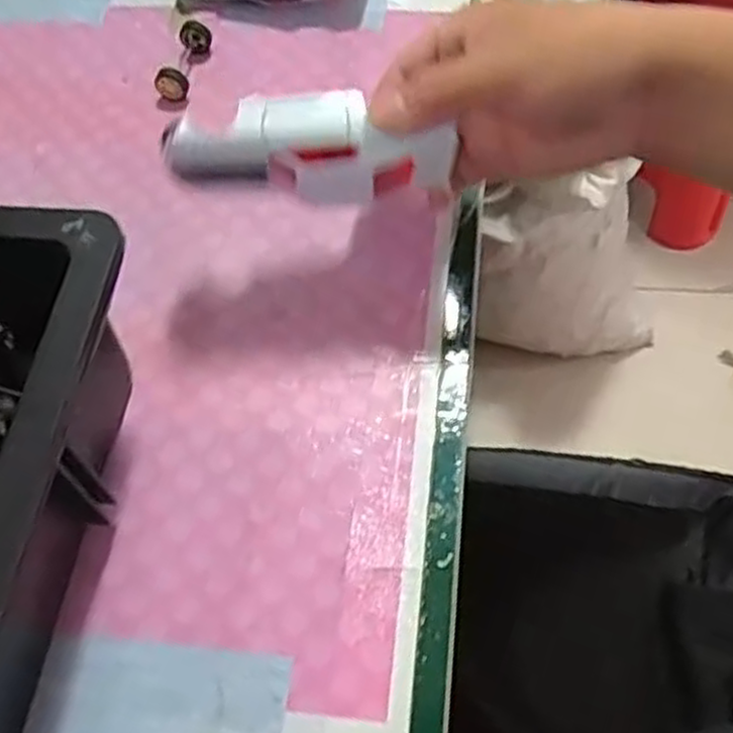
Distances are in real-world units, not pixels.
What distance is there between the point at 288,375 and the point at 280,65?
223 millimetres

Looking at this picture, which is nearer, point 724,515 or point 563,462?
point 724,515

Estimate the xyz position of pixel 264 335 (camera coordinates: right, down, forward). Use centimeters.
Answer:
(-5.2, -1.6, 39.4)

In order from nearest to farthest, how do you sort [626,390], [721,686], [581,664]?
[721,686] < [581,664] < [626,390]

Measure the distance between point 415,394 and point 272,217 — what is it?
0.133 m

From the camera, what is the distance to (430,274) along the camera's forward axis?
0.397m

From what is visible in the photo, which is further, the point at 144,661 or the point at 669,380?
the point at 669,380

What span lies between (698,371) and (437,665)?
984 millimetres

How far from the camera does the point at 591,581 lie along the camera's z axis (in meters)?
0.452

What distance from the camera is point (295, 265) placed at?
416mm

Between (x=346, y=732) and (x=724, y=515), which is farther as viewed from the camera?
(x=724, y=515)

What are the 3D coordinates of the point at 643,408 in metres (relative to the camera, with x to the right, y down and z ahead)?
(0.409, 0.062, 1.141)

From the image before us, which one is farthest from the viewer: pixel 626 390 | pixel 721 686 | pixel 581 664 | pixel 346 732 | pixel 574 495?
pixel 626 390

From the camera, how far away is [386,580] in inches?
12.95

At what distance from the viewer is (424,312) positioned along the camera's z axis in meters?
0.393

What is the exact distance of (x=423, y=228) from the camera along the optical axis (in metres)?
0.409

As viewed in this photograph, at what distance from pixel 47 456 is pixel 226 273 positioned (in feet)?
0.547

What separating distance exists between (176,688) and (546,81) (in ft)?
0.954

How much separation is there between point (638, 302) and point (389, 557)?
0.988 m

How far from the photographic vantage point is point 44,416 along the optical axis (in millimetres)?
279

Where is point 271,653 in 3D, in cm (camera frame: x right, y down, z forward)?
(-3.9, 11.7, 31.6)

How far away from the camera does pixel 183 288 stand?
0.410 m

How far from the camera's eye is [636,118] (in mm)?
339
